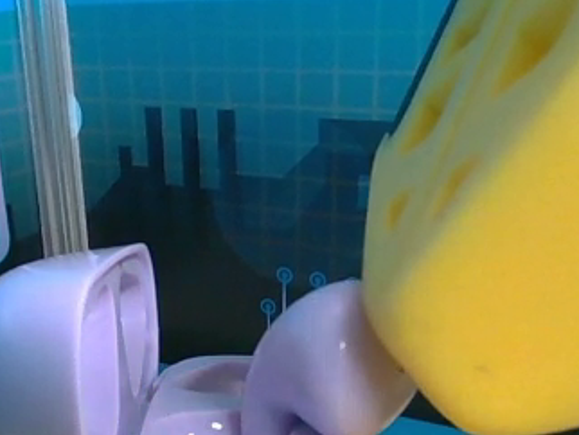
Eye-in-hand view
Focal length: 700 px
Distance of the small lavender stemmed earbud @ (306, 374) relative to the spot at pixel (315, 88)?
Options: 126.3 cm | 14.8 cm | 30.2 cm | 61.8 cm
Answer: 61.8 cm
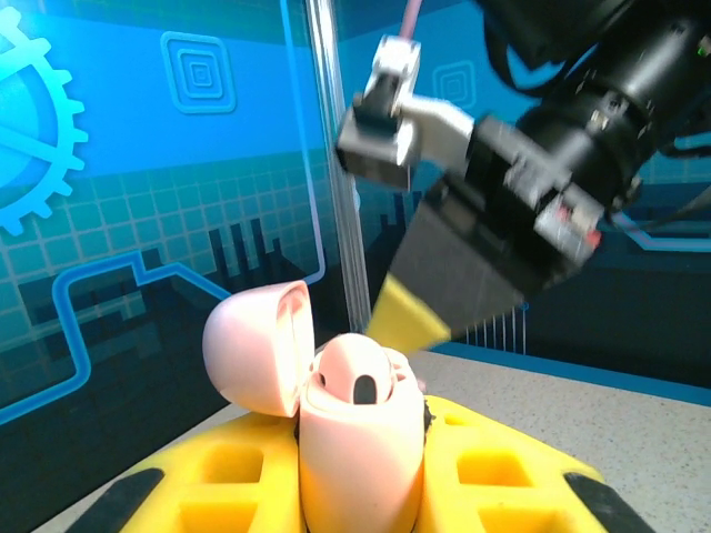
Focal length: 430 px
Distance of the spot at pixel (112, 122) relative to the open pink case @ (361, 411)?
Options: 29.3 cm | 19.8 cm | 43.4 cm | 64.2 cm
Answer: 64.2 cm
